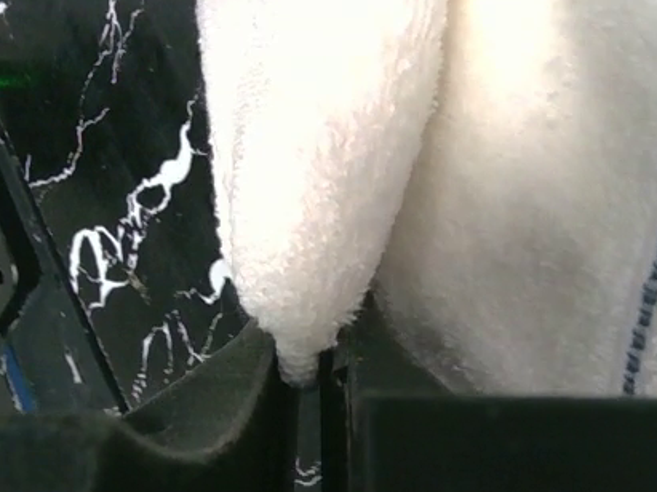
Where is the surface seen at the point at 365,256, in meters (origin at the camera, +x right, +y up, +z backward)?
(0.006, -0.002, -0.109)

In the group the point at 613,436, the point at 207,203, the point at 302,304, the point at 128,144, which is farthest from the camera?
the point at 128,144

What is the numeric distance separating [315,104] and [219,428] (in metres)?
0.052

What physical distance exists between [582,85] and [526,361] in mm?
47

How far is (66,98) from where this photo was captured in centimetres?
23.3

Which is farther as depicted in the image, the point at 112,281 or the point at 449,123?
the point at 112,281

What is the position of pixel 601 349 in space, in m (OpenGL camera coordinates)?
(0.043, -0.016, -0.108)

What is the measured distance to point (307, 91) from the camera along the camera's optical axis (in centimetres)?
10.4

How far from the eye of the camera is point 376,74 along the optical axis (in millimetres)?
106

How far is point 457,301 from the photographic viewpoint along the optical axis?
12.4 centimetres

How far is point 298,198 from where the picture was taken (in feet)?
0.337

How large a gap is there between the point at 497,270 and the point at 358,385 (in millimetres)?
43

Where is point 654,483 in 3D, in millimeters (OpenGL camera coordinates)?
(15, -11, -32)

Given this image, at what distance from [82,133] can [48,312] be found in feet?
0.262

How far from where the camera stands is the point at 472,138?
11.6cm

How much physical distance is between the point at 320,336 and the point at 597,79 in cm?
5.7

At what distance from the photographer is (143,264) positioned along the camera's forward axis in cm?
21.7

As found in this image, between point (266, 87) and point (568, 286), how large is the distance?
0.187 feet

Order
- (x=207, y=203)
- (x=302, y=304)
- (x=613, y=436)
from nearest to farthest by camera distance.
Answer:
(x=613, y=436) < (x=302, y=304) < (x=207, y=203)

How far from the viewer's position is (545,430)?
0.033 meters

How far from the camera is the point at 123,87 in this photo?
20.8 cm

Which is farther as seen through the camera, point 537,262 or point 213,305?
point 213,305

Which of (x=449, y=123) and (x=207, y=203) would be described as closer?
(x=449, y=123)
